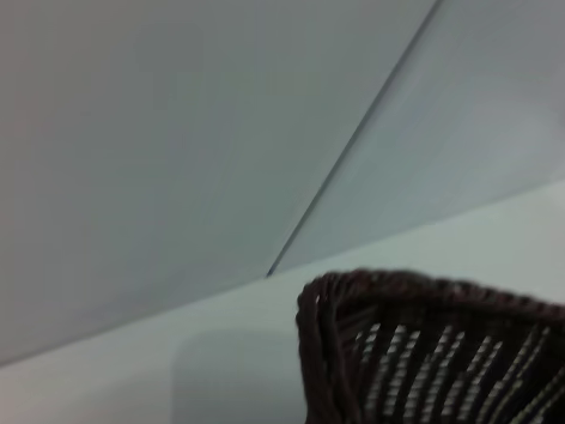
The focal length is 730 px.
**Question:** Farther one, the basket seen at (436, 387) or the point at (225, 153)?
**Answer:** the basket seen at (436, 387)

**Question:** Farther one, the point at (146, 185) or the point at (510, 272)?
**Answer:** the point at (510, 272)

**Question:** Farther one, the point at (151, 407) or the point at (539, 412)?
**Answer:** the point at (539, 412)

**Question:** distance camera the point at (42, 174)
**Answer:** roughly 0.26 metres

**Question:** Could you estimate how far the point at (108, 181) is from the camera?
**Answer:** roughly 0.28 metres

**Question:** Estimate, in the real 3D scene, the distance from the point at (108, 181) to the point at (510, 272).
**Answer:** roughly 0.41 metres

